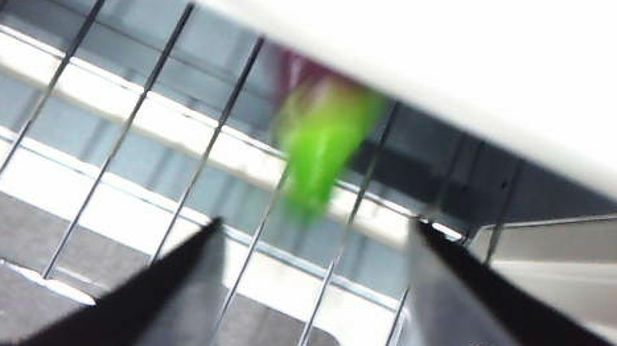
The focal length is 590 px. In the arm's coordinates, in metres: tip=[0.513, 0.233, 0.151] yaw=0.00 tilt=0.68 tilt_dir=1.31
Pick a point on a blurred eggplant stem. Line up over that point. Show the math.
Blurred eggplant stem: pixel (319, 139)
Going straight down, the gripper lands at: (260, 273)
Offset right in the image ~ 0.004 m
Offset up in the image ~ 0.033 m
Image right, in the arm's axes = (cos(yaw), sin(yaw)) = (cos(0.00), sin(0.00)) = (1.000, 0.000)
Image up, in the arm's axes = (-sin(yaw), cos(yaw)) = (0.000, 1.000)
Move = offset right * image right + offset up * image up = 0.004 * (1.000, 0.000) + 0.033 * (0.000, 1.000) = (0.004, 0.033) m
New position = tip + move = (0.513, 0.233) + (0.004, 0.033) = (0.517, 0.266) m
Length of the move = sqrt(0.004**2 + 0.033**2) = 0.033 m
Lined up before the move (within 0.02 m)? 0.033 >= 0.02, so no
